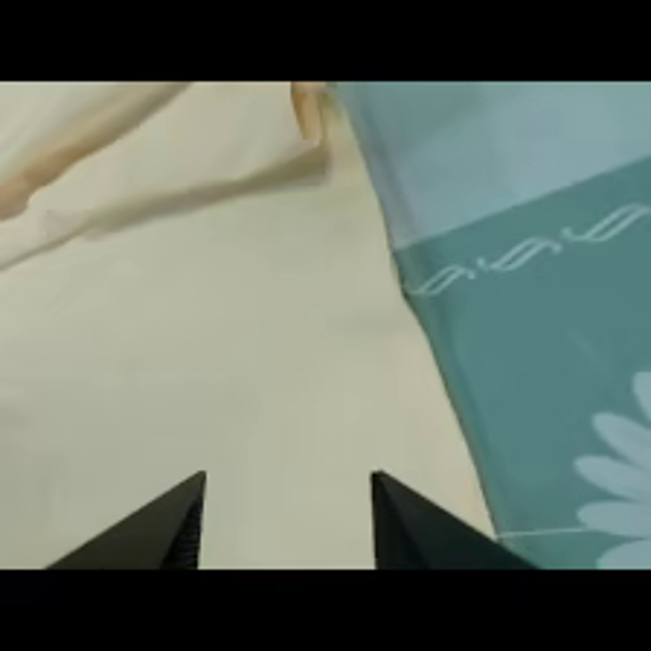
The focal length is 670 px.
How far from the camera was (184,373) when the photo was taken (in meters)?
0.396

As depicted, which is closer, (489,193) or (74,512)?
(489,193)

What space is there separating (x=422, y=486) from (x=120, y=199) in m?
0.239

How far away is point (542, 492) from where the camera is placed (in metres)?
0.284

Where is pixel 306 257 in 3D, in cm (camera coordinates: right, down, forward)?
(1.2, -5.3, 33.4)

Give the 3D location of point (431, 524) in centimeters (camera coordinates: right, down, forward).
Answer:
(3.4, 3.8, 15.4)

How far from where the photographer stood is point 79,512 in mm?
473

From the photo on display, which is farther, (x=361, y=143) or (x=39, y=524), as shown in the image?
(x=39, y=524)

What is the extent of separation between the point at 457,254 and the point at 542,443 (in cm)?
8.9

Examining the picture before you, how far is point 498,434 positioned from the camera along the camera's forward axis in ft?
0.968

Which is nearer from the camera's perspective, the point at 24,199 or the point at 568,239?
the point at 568,239

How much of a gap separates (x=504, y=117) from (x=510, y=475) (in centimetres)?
15.1

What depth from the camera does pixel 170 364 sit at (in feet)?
1.317

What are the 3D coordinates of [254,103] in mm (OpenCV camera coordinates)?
(-14, -128, 330)

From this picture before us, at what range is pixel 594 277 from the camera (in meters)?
0.263

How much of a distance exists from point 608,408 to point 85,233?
31.1 centimetres

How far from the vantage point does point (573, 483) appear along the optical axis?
0.277 metres

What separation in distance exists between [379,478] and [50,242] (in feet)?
1.055

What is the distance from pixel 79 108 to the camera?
393mm

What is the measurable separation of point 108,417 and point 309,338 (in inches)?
6.67

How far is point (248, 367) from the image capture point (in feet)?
1.208
